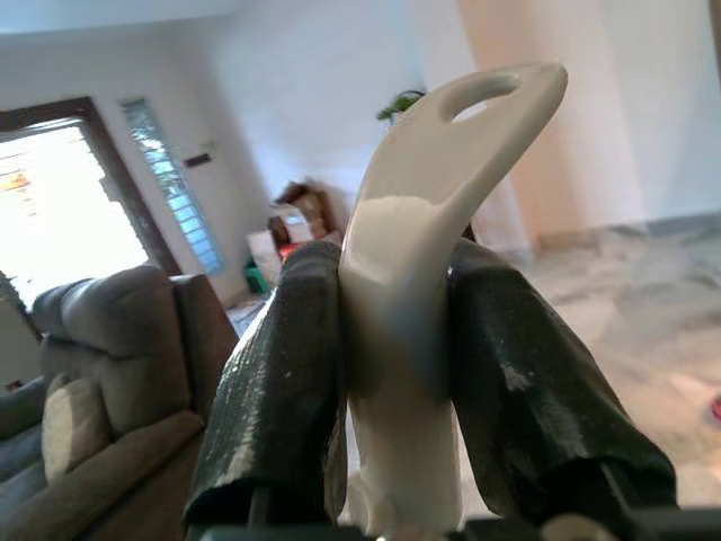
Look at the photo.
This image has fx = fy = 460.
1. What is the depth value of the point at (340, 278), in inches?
The depth is 3.0in.
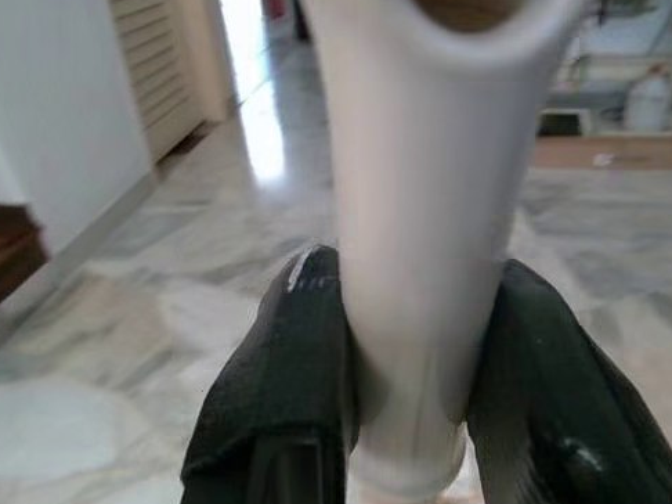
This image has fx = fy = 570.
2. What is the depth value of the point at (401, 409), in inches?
The depth is 3.2in.
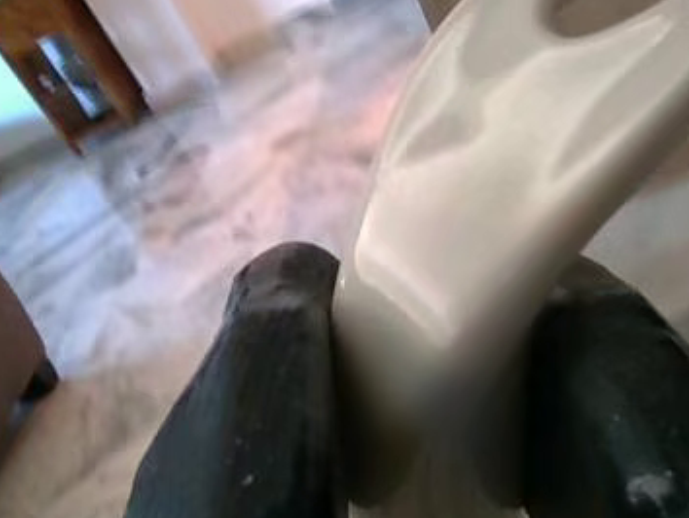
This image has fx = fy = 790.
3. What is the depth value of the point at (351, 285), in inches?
The depth is 3.0in.
